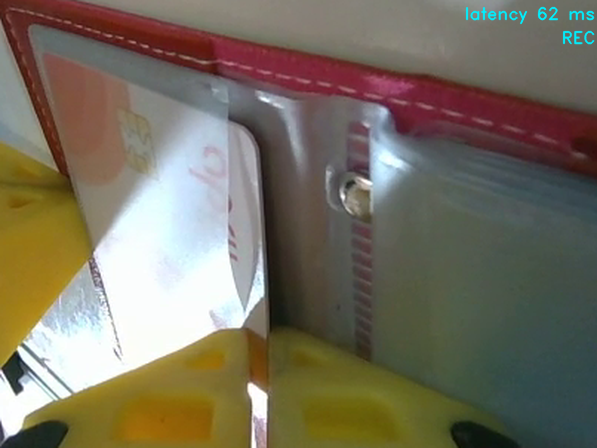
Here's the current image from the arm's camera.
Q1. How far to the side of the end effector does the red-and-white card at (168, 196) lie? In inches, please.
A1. It comes to 0.6 in left.

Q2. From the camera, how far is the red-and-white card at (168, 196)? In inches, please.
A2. Looks like 3.8 in.

